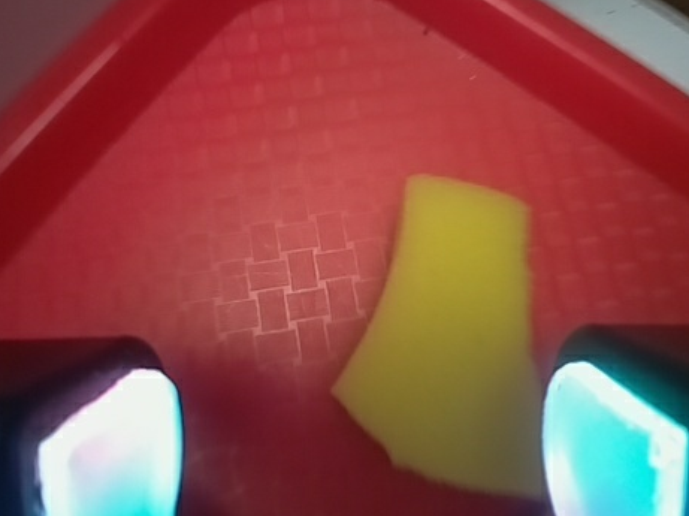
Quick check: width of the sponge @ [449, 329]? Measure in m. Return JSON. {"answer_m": 0.032}
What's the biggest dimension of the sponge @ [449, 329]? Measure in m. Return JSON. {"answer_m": 0.057}
